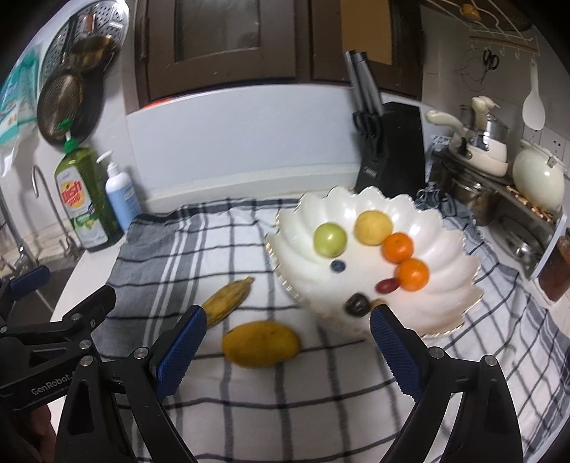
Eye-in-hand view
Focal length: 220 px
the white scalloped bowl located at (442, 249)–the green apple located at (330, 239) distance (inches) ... 7
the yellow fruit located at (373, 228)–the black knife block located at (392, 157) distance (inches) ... 7
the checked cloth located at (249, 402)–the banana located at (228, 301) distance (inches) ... 5
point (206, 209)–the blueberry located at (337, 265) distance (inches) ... 12
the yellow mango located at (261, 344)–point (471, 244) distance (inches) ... 17
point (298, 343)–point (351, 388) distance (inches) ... 3
